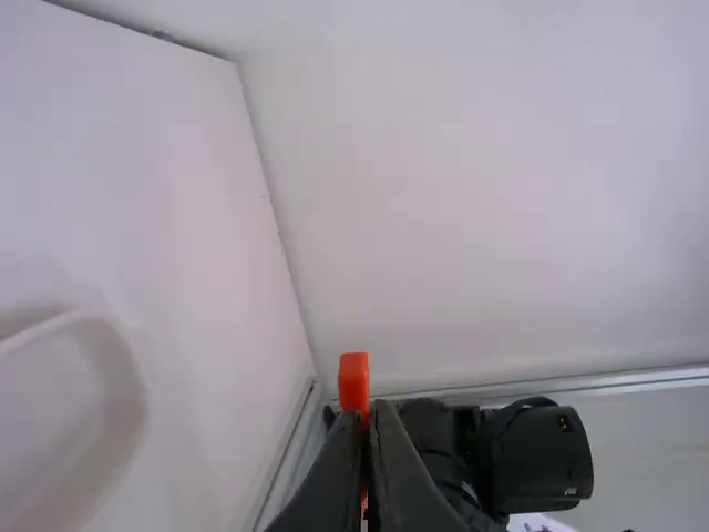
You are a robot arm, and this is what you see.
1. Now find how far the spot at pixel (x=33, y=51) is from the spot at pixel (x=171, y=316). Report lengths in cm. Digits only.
29.7
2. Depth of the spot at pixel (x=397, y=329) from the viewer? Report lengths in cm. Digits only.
98.3
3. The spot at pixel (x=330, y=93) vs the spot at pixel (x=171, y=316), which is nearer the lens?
spot at pixel (x=171, y=316)
